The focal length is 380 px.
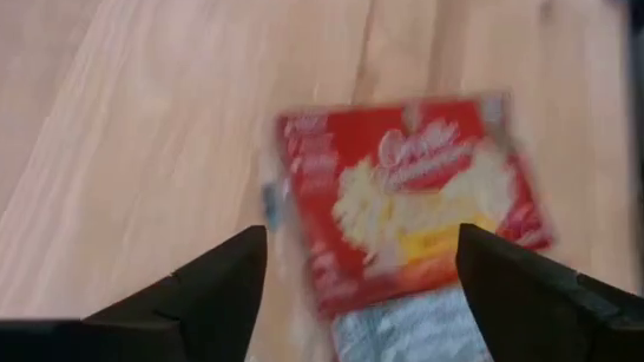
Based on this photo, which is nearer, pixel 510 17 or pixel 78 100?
pixel 78 100

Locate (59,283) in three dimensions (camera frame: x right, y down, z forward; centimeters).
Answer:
(-10.8, 4.2, 15.7)

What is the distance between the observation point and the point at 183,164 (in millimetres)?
184

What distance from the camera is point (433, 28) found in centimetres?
25.5

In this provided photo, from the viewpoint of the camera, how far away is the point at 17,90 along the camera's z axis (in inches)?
6.72

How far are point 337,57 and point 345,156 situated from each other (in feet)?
0.22

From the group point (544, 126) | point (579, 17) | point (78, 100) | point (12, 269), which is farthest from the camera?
point (579, 17)

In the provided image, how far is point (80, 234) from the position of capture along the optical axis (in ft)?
0.54

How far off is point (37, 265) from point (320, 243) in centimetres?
11.9

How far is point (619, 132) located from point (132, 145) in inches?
13.27

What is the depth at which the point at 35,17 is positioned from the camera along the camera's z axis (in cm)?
18.1

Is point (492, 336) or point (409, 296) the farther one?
point (409, 296)

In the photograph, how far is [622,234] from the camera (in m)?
0.26

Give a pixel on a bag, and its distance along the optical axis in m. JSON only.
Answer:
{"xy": [412, 196], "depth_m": 0.204}

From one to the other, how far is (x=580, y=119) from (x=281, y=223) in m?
0.24

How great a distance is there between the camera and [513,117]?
25.7 centimetres

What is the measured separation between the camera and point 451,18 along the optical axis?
262mm

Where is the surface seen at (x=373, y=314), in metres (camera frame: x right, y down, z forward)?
(0.025, 0.065, 0.185)
